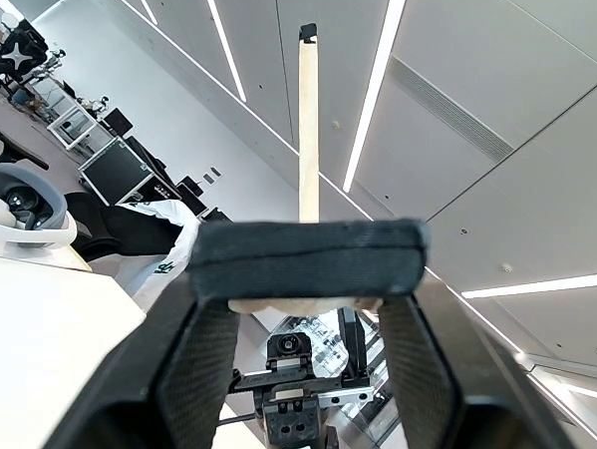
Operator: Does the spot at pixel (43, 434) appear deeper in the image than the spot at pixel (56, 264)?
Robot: No
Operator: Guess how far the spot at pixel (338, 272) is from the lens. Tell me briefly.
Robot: That's 2.4 inches.
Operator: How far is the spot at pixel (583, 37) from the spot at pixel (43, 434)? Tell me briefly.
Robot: approx 87.1 inches
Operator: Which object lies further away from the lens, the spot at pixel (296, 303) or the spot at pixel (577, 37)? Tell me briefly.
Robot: The spot at pixel (577, 37) is farther.
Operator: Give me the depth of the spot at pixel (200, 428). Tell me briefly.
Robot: That's 2.5 inches.
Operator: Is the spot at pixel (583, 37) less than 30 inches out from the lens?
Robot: No
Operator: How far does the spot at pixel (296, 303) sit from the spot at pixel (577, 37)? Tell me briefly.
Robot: Somewhere around 81.9 inches.
